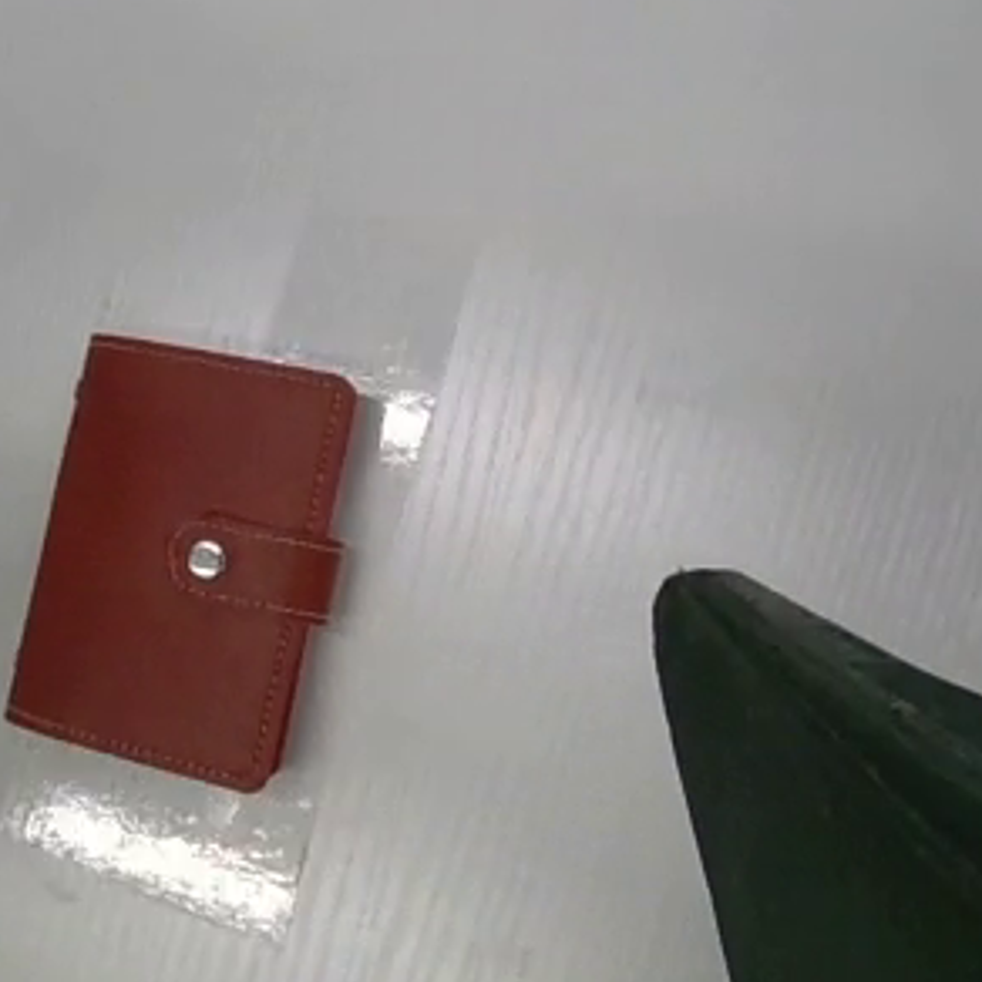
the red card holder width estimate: 76 mm.
